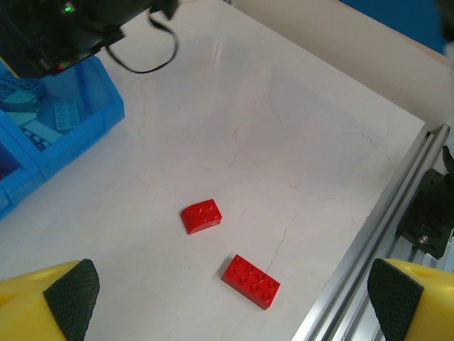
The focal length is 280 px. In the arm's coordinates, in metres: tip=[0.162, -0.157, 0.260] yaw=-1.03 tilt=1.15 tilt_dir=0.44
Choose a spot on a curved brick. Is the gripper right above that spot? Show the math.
Curved brick: at (201, 217)
Where the gripper would land: below the image
Offset right in the image ≈ 0.009 m
Offset up in the image ≈ 0.155 m
Image right, in the arm's axes = (cos(yaw), sin(yaw)) = (cos(-1.03), sin(-1.03)) = (0.515, -0.857)
Image up, in the arm's axes = (-sin(yaw), cos(yaw)) = (0.857, 0.515)
Move = offset right × image right + offset up × image up = 0.009 × (0.515, -0.857) + 0.155 × (0.857, 0.515) = (0.137, 0.072) m
Goal = tip + move = (0.162, -0.157) + (0.137, 0.072) = (0.299, -0.085) m
Length of the move = √(0.137² + 0.072²) = 0.155 m
Lined up (within 0.02 m)? 0.155 ≥ 0.02, so no
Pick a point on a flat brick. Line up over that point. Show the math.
Flat brick: at (250, 281)
Where the gripper would land: below the image
Offset right in the image ≈ 0.072 m
Offset up in the image ≈ 0.076 m
Image right, in the arm's axes = (cos(yaw), sin(yaw)) = (cos(-1.03), sin(-1.03)) = (0.515, -0.857)
Image up, in the arm's axes = (-sin(yaw), cos(yaw)) = (0.857, 0.515)
Move = offset right × image right + offset up × image up = 0.072 × (0.515, -0.857) + 0.076 × (0.857, 0.515) = (0.102, -0.023) m
Goal = tip + move = (0.162, -0.157) + (0.102, -0.023) = (0.264, -0.180) m
Length of the move = √(0.102² + (-0.023)²) = 0.105 m
Lined up to begin with (within 0.02 m)? 0.105 ≥ 0.02, so no
